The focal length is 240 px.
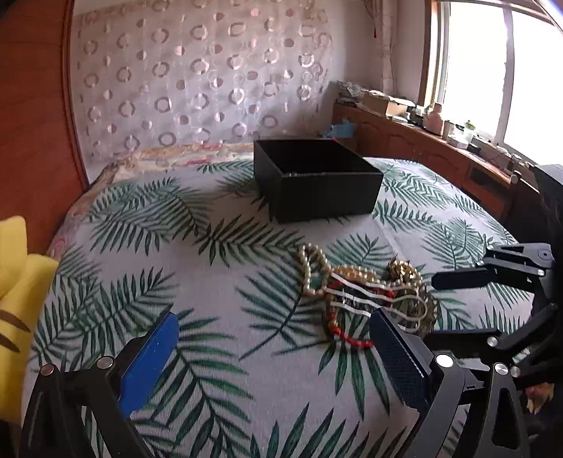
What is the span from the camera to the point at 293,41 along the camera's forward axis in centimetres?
161.5

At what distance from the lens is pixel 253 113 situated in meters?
1.941

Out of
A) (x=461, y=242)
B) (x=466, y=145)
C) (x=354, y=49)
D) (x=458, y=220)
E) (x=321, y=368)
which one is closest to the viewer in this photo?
(x=321, y=368)

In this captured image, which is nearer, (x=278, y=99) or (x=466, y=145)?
(x=466, y=145)

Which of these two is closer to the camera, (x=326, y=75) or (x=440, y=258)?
(x=440, y=258)

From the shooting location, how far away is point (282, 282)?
18.9cm

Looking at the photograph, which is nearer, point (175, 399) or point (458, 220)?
point (175, 399)

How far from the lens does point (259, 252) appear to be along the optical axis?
216mm

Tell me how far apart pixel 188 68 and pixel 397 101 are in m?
1.683

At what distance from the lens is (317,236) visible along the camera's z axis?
0.241 m

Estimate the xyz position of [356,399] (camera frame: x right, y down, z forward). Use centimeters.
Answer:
(4.8, 10.4, 11.3)

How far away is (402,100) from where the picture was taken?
1.538 meters

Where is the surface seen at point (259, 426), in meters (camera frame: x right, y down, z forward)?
(-0.011, 0.109, 0.099)

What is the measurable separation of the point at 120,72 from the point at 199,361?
7.181ft

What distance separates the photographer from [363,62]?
188.3 cm

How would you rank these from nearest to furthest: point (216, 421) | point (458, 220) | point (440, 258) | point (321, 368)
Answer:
point (216, 421) → point (321, 368) → point (440, 258) → point (458, 220)

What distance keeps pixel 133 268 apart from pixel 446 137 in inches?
71.27

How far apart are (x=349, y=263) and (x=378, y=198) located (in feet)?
0.497

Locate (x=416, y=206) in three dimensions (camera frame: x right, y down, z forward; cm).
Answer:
(20.2, -3.6, 31.5)

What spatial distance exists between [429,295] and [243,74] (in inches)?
83.10

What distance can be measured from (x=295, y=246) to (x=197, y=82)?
1.990 m

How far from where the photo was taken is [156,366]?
76 millimetres

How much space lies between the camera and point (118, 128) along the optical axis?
155.1cm
